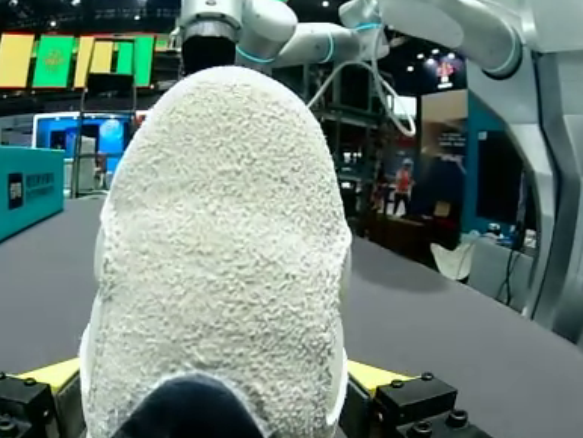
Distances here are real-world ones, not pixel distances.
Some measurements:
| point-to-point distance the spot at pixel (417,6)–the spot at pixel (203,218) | 0.49 m |
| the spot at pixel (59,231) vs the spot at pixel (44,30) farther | the spot at pixel (44,30) |
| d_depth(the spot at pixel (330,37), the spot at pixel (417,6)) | 0.27 m |
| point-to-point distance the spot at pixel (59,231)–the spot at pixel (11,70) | 5.59 m |
